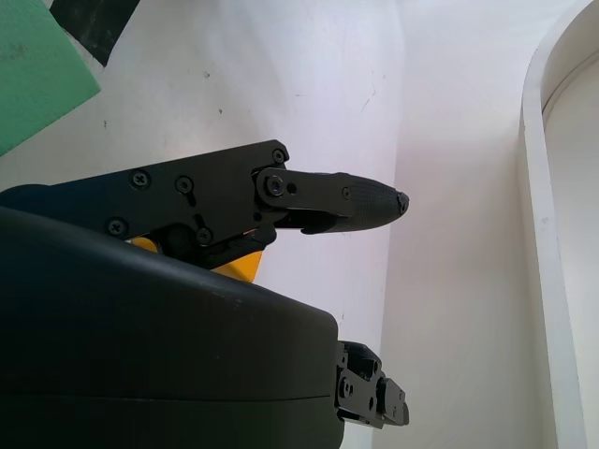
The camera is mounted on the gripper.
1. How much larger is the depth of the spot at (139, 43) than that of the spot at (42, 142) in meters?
0.047 metres.
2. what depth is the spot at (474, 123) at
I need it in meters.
1.004 metres.
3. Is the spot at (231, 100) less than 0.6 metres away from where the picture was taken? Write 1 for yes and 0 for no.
1
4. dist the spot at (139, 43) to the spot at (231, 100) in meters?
0.082 metres.
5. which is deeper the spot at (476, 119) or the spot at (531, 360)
The spot at (476, 119).
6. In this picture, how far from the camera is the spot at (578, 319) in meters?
0.712 metres.
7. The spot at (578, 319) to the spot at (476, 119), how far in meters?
0.563 metres.
